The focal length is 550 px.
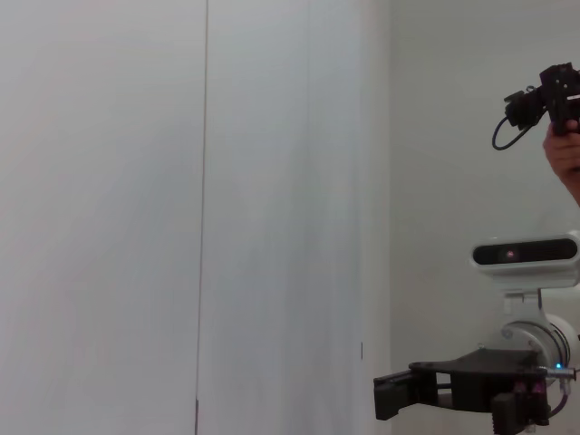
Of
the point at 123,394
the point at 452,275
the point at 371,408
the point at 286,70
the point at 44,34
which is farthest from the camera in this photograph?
the point at 452,275

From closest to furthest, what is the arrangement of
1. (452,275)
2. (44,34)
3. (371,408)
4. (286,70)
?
(44,34)
(286,70)
(371,408)
(452,275)

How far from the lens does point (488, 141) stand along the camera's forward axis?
1.613m

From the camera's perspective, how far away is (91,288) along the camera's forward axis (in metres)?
0.509

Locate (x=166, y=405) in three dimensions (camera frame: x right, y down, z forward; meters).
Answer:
(-0.130, 0.204, 0.612)

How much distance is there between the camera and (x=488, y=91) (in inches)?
64.18

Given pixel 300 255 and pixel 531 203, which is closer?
pixel 300 255

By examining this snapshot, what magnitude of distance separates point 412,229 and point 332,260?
0.604m

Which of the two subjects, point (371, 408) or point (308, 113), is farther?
point (371, 408)

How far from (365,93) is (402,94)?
345 millimetres

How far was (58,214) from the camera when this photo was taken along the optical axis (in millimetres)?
476

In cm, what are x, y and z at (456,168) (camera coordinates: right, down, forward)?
(50.8, -15.5, 164.1)

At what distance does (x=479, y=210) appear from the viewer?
1.601m

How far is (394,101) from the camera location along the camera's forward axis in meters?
1.739

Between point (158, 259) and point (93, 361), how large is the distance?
0.430ft

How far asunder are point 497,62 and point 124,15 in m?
1.348

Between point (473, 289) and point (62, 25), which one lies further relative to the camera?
point (473, 289)

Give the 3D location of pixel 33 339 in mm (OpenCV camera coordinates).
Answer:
(-202, 96, 448)

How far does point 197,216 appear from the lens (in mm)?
675

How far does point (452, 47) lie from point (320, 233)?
929 mm

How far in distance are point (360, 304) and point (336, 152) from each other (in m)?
0.389

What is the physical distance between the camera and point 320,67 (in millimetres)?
1108

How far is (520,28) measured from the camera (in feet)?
5.298
